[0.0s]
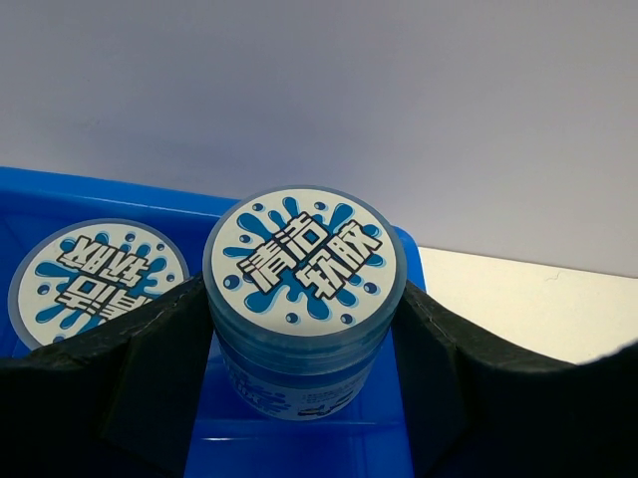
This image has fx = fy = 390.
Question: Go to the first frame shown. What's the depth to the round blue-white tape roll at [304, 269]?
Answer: 4.3 inches.

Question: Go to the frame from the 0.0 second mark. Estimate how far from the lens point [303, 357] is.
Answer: 4.0 inches, roughly.

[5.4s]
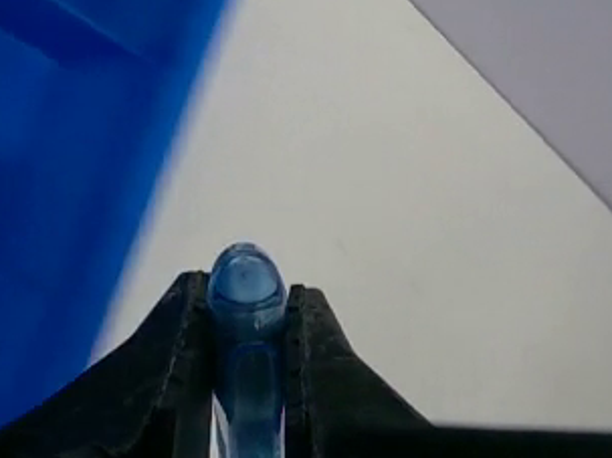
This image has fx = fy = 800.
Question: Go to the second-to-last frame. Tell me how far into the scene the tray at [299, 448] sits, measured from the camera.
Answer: 8.2 inches from the camera.

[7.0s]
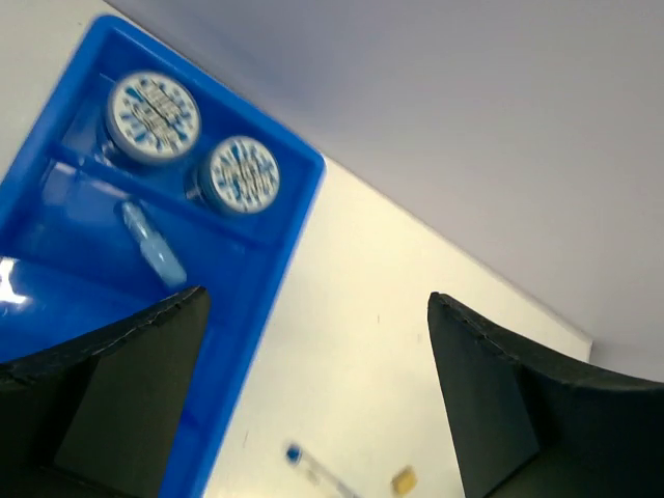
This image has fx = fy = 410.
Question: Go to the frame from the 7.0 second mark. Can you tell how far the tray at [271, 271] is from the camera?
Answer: I'd estimate 13.6 inches.

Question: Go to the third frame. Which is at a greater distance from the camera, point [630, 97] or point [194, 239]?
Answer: I'd go with point [194, 239].

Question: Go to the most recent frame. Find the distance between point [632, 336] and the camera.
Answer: Point [632, 336] sits about 29.0 inches away.

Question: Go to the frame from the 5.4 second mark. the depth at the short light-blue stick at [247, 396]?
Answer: I'd estimate 4.9 inches.

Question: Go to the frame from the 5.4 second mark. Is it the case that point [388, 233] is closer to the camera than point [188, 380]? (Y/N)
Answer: N

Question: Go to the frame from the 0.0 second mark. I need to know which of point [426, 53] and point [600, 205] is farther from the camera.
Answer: Point [600, 205] is farther.

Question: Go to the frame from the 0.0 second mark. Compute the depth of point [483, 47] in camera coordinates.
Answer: Estimated at 6.9 inches.

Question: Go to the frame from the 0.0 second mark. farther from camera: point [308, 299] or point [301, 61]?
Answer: Probably point [301, 61].

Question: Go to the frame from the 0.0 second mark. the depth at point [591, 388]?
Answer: 1.3 inches, roughly.

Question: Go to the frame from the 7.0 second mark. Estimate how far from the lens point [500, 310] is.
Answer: Around 26.5 inches.

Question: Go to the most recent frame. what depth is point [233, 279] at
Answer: 15.8 inches, roughly.

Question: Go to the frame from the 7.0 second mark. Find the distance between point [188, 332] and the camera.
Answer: Roughly 5.2 inches from the viewpoint.

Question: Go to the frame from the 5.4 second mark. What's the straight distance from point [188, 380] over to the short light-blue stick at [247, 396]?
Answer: roughly 1.1 inches

